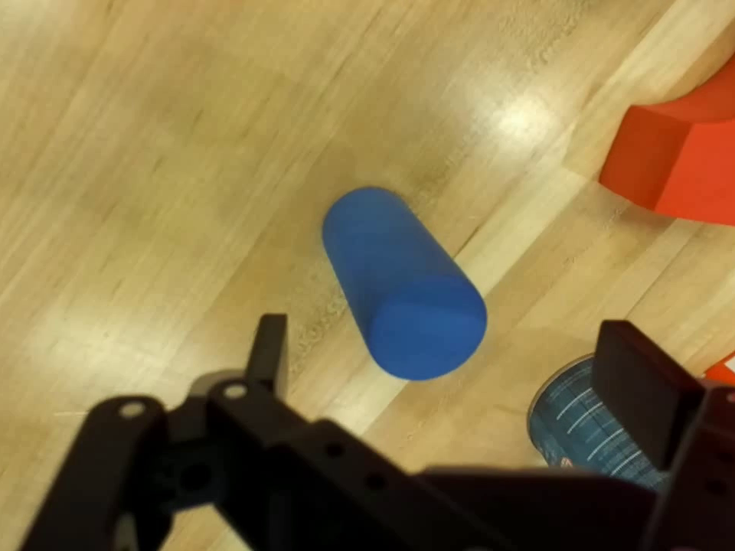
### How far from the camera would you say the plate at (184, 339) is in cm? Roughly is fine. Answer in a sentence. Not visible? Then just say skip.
skip

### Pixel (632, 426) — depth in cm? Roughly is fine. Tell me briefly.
Maybe 14 cm.

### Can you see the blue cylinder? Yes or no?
yes

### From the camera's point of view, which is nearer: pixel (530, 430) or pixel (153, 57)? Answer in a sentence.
It's pixel (153, 57).

